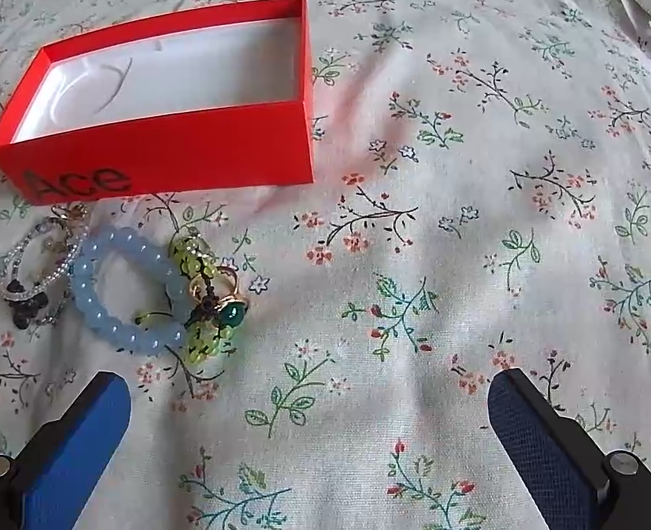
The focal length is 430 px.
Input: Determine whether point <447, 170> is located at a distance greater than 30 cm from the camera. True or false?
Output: False
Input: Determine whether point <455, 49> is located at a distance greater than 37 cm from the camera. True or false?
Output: False
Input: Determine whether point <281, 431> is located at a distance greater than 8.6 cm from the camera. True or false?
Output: True
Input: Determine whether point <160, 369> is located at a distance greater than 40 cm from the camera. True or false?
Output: False
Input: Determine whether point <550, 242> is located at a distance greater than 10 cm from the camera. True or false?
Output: True
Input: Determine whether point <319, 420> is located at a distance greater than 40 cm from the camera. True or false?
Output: False
